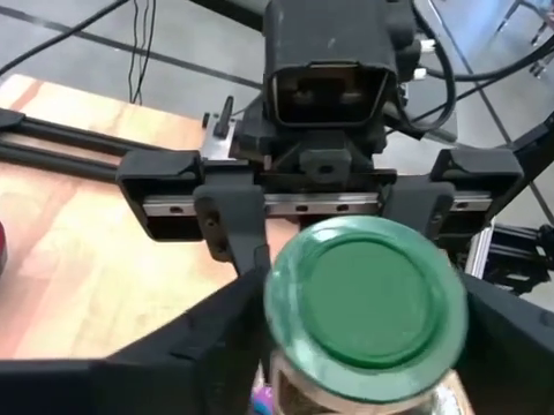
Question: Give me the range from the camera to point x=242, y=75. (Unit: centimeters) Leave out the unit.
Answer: 237.2

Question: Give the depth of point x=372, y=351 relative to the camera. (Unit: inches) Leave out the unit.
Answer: 2.8

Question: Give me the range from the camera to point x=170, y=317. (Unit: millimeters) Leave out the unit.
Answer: 440

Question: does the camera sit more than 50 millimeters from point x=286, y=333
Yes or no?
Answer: Yes

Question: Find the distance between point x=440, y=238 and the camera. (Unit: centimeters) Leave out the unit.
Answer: 19.6

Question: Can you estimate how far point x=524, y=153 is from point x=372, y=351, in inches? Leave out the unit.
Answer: 20.4

